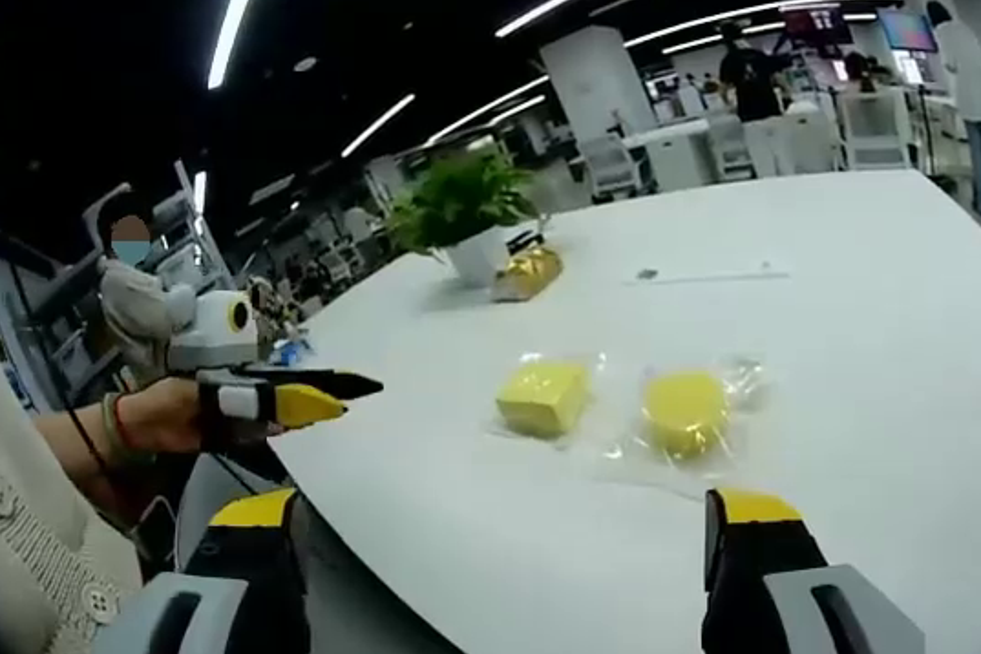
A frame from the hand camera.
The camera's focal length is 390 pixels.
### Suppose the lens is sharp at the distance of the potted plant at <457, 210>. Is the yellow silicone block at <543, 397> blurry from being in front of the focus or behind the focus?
in front of the focus

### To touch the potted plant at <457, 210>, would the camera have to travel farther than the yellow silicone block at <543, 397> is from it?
yes

